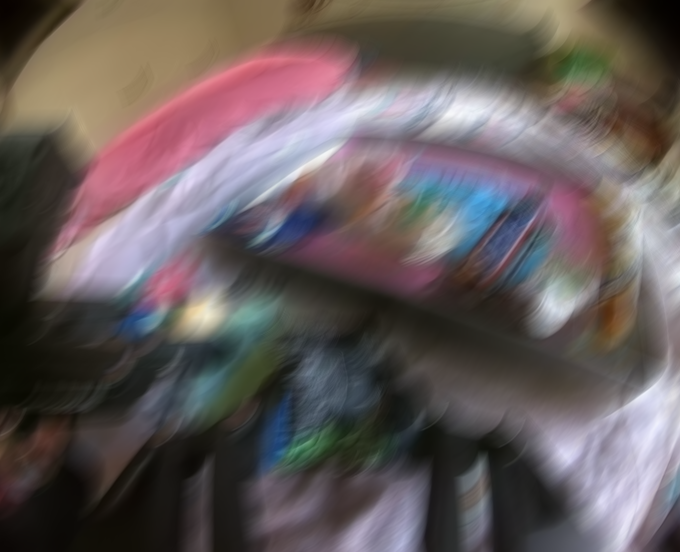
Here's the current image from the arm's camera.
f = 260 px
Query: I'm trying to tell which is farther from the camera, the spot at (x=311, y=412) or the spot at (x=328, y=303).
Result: spot at (x=328, y=303)
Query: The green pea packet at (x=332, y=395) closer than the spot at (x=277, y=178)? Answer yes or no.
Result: yes
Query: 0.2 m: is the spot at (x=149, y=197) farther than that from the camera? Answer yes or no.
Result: yes
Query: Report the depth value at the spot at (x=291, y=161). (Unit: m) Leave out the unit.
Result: 0.233
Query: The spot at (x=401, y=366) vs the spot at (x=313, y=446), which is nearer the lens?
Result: spot at (x=313, y=446)
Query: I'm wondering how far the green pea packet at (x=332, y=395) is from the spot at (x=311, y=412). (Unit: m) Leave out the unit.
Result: 0.009
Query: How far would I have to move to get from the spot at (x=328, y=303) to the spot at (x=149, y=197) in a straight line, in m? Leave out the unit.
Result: 0.428
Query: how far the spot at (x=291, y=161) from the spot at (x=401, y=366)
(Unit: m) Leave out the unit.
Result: 0.217
